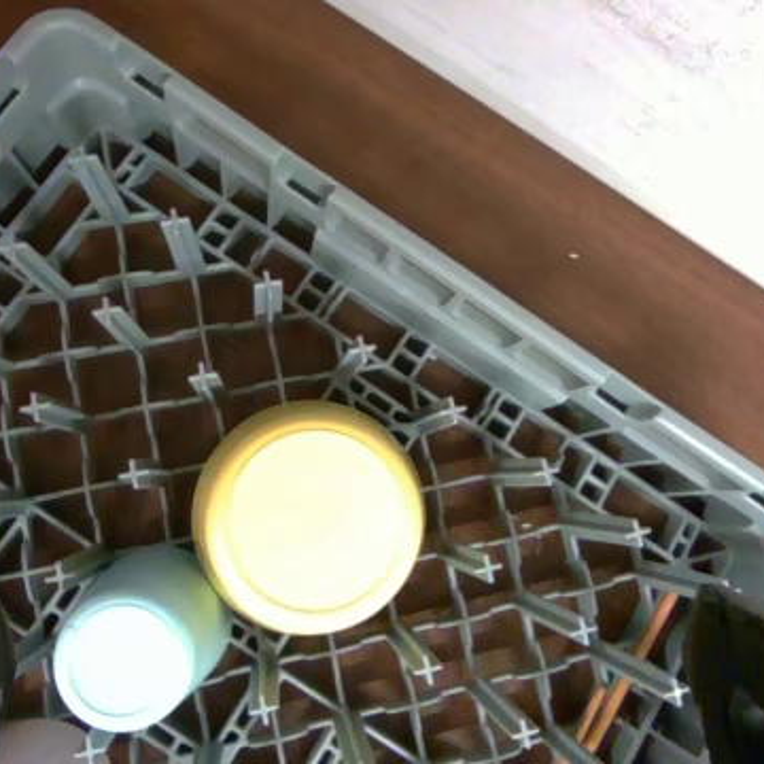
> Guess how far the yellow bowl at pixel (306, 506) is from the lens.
I'd say 31.3 centimeters.
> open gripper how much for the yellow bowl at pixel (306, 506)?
That'd be about 10.6 centimeters.
